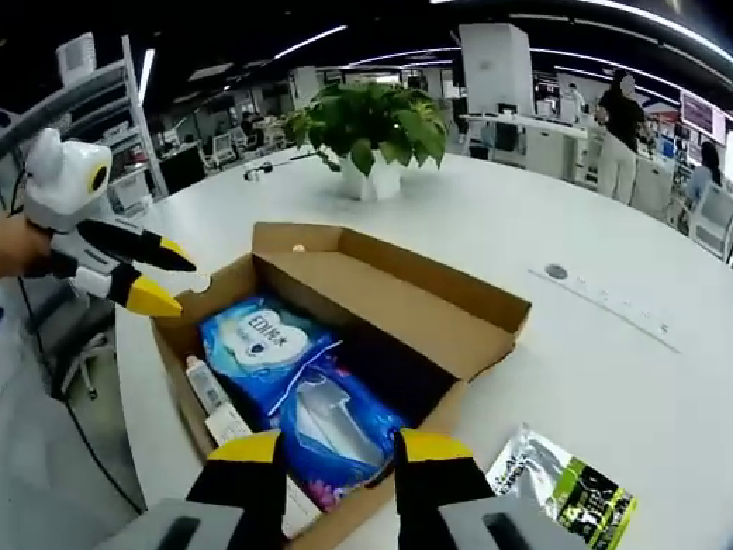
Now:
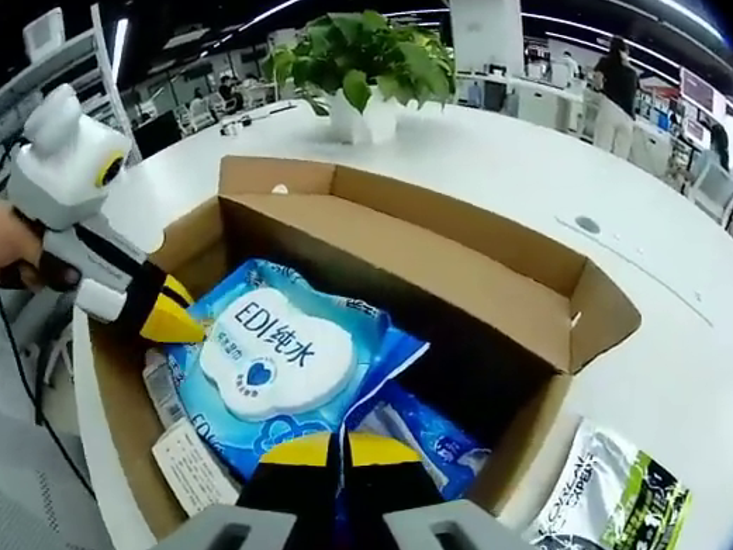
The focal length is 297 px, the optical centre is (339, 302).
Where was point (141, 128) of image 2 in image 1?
[166, 160]
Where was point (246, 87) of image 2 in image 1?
[267, 124]
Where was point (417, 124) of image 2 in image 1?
[418, 179]
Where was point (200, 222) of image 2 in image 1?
[238, 272]
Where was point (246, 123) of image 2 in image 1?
[268, 169]
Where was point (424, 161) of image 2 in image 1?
[419, 218]
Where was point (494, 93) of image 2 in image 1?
[505, 133]
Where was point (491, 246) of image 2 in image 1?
[454, 296]
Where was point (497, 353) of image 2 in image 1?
[423, 368]
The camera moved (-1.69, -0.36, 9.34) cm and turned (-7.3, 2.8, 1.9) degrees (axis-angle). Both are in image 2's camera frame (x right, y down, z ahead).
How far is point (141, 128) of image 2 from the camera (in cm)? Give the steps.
Same point in image 1: (166, 160)
Lens distortion: too large to triangulate
Estimated depth ≈ 175.8 cm
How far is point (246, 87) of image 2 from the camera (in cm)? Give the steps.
Same point in image 1: (267, 124)
Lens distortion: too large to triangulate
Estimated depth ≈ 408.9 cm
